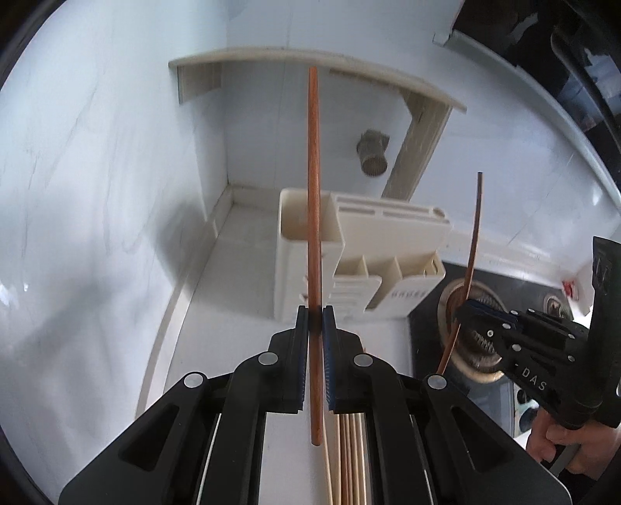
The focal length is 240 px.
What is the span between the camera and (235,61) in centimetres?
24.3

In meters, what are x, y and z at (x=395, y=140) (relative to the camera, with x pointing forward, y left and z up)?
(0.335, -0.128, 0.188)

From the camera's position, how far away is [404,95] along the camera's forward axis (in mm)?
236

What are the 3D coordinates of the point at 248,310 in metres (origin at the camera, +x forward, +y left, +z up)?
(0.318, 0.094, -0.073)

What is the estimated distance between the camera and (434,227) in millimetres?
254

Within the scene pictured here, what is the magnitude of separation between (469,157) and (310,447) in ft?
1.638

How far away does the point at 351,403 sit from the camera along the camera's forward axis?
0.064m

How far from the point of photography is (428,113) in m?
0.227

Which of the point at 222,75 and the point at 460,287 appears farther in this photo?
the point at 460,287

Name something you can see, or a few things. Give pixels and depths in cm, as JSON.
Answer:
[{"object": "cream utensil holder", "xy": [392, 241], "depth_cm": 26.4}, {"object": "tabletop", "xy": [232, 310], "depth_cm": 31.4}]

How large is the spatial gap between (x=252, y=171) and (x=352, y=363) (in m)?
0.403

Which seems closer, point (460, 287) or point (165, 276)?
point (165, 276)

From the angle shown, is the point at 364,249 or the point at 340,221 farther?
the point at 364,249

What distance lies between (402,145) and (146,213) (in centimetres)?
34.6

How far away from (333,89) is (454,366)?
0.453 meters

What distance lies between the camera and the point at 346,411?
0.064 meters

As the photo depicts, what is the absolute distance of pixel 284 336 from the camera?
0.097 m

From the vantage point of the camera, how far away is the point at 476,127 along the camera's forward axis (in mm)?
282
